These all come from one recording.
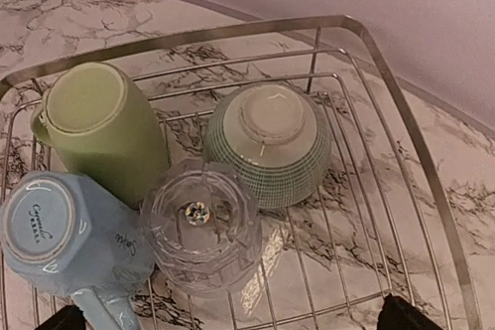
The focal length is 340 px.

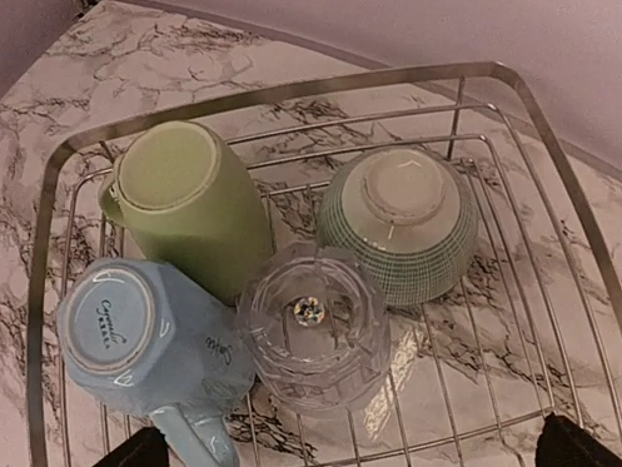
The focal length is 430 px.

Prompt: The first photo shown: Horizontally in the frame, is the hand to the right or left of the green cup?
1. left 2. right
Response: 2. right

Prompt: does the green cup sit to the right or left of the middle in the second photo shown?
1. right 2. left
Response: 2. left

